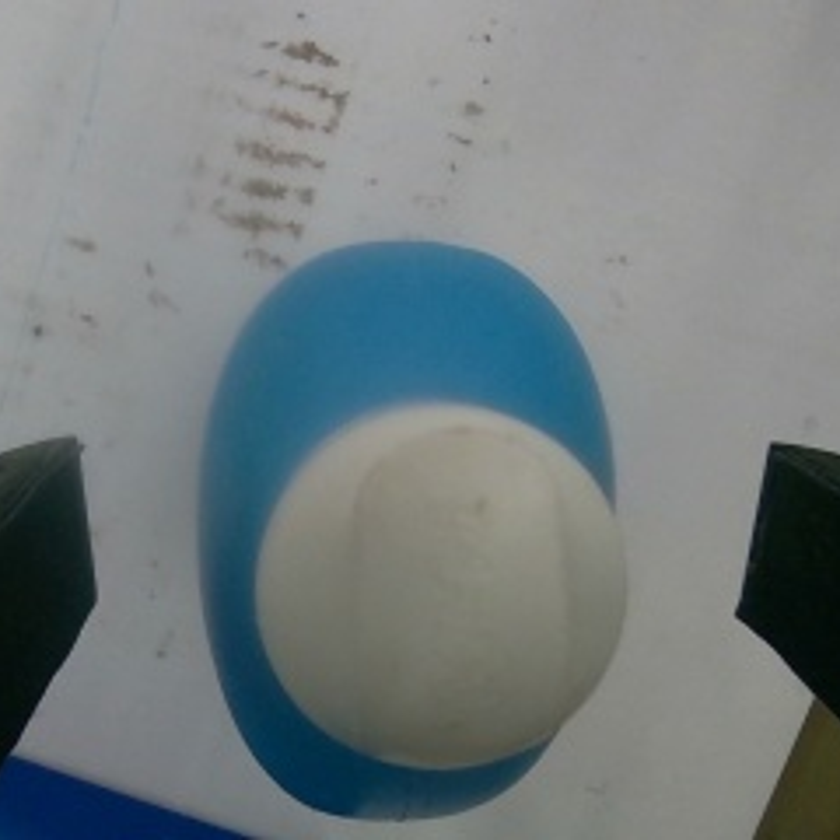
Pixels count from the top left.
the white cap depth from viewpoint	0.057 m
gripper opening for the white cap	0.031 m
